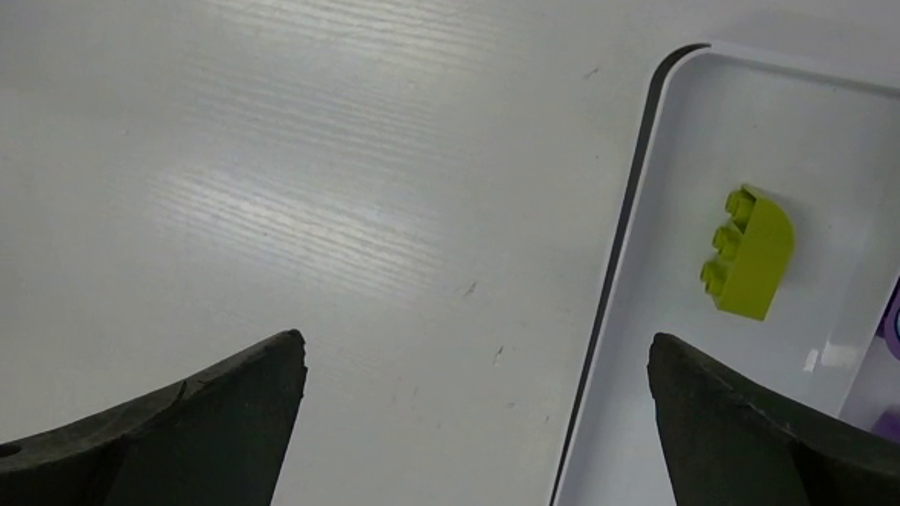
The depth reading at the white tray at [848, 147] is 24.3 cm.
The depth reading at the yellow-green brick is 23.0 cm.
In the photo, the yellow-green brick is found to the right of the gripper.
